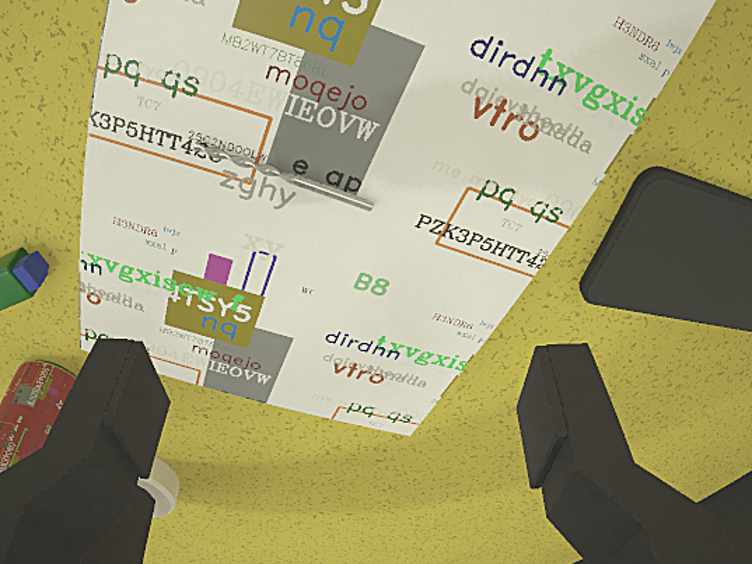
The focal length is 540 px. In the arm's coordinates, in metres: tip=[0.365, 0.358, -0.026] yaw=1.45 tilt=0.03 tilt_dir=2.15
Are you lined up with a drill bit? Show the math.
Drill bit: at (289, 178)
Spot straight below the gripper: (346, 203)
Gap right in the image ~ -0.018 m
Gap up in the image ~ 0.010 m
Image right, in the arm's axes = (cos(yaw), sin(yaw)) = (cos(1.45), sin(1.45)) = (0.121, 0.993)
Image up, in the arm's axes = (-sin(yaw), cos(yaw)) = (-0.993, 0.121)
Move = gap right * image right + gap up * image up = -0.018 * (0.121, 0.993) + 0.010 * (-0.993, 0.121) = (-0.012, -0.017) m
Goal = tip + move = (0.365, 0.358) + (-0.012, -0.017) = (0.353, 0.341) m
Distance to move = sqrt((-0.012)**2 + (-0.017)**2) = 0.021 m
Lined up (within 0.02 m)? 0.021 >= 0.02, so no
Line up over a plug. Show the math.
Plug: at (10, 279)
Spot straight below the gripper: (346, 203)
Gap right in the image ~ -0.163 m
Gap up in the image ~ -0.047 m
Image right, in the arm's axes = (cos(yaw), sin(yaw)) = (cos(1.45), sin(1.45)) = (0.121, 0.993)
Image up, in the arm's axes = (-sin(yaw), cos(yaw)) = (-0.993, 0.121)
Move = gap right * image right + gap up * image up = -0.163 * (0.121, 0.993) + (-0.047) * (-0.993, 0.121) = (0.027, -0.168) m
Goal = tip + move = (0.365, 0.358) + (0.027, -0.168) = (0.392, 0.190) m
Distance to move = sqrt(0.027**2 + (-0.168)**2) = 0.170 m
Lined up before the move (within 0.02 m)? 0.170 >= 0.02, so no
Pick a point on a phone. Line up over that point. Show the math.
Phone: at (706, 256)
Spot straight below the gripper: (346, 203)
Gap right in the image ~ 0.164 m
Gap up in the image ~ -0.045 m
Image right, in the arm's axes = (cos(yaw), sin(yaw)) = (cos(1.45), sin(1.45)) = (0.121, 0.993)
Image up, in the arm's axes = (-sin(yaw), cos(yaw)) = (-0.993, 0.121)
Move = gap right * image right + gap up * image up = 0.164 * (0.121, 0.993) + (-0.045) * (-0.993, 0.121) = (0.065, 0.157) m
Goal = tip + move = (0.365, 0.358) + (0.065, 0.157) = (0.430, 0.515) m
Distance to move = sqrt(0.065**2 + 0.157**2) = 0.170 m
Lined up before the move (within 0.02 m)? 0.170 >= 0.02, so no
